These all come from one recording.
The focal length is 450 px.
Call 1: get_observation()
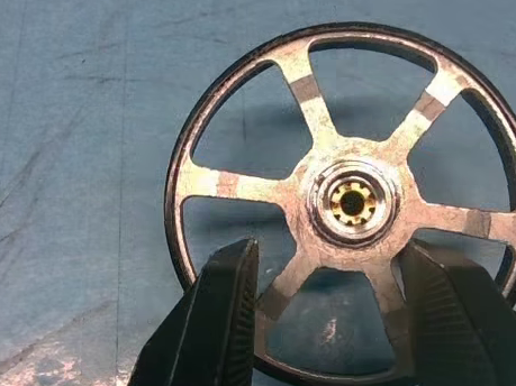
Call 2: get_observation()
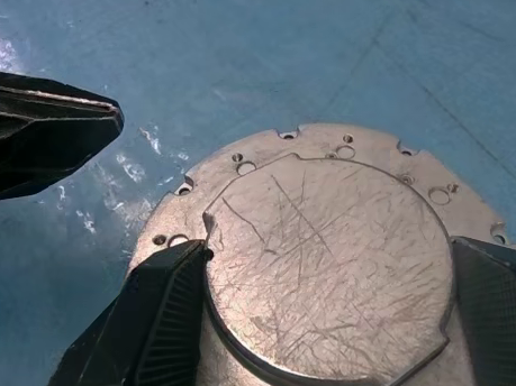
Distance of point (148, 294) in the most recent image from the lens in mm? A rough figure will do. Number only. 76
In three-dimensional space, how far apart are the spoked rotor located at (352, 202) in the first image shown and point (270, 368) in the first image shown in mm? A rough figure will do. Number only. 41
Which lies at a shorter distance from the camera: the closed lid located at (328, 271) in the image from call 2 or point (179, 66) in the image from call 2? closed lid located at (328, 271) in the image from call 2
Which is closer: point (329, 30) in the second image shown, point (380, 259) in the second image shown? point (380, 259) in the second image shown
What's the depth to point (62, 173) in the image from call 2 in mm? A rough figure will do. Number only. 121
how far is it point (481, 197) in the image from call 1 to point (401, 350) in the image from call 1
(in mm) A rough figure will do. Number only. 72
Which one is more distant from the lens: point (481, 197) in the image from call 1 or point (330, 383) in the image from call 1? point (481, 197) in the image from call 1
